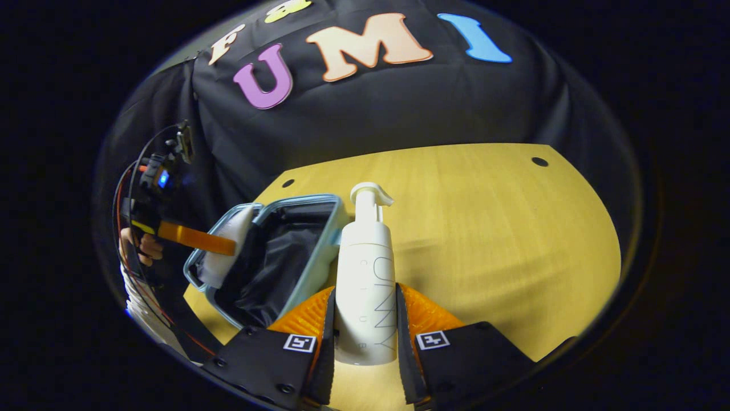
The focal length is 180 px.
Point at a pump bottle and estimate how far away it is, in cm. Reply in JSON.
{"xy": [365, 285], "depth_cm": 11.1}
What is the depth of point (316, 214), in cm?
38.5
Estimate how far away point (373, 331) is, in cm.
8.8
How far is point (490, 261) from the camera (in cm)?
21.7
